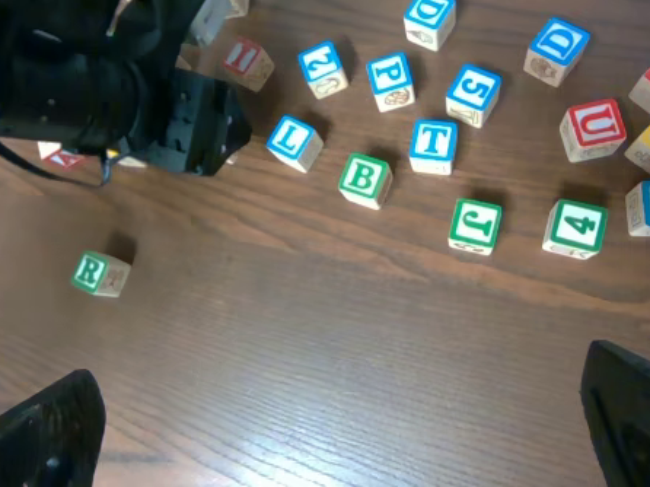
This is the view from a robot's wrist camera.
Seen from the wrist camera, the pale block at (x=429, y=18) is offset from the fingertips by 7.7 cm right.
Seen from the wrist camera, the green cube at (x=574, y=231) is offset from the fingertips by 15.8 cm right.
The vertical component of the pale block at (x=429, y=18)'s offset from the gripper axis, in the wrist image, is 6.4 cm up.
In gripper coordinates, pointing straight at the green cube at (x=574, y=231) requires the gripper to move down.
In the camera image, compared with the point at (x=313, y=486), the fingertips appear higher.
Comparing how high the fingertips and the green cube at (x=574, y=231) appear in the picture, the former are lower.
